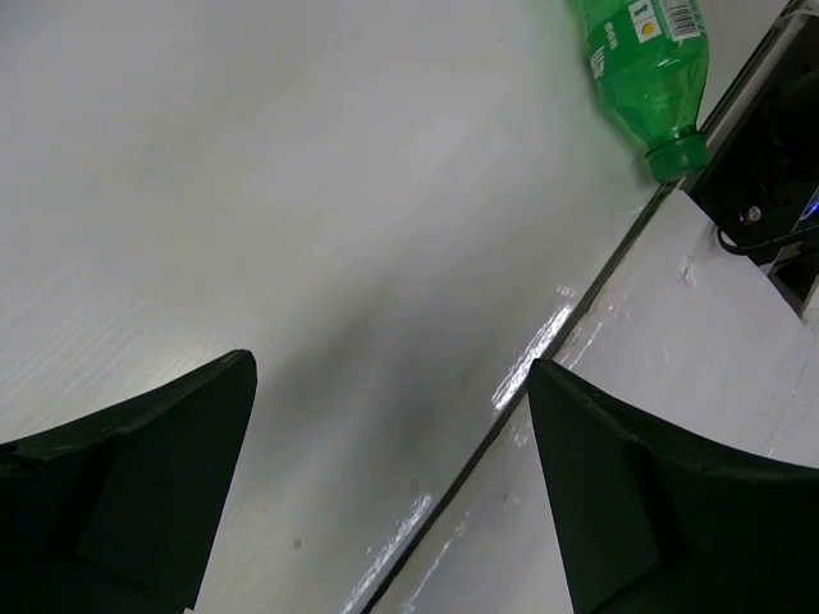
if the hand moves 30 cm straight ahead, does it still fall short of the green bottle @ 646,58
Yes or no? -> No
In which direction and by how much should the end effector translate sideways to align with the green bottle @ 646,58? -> Right: 5.3 in
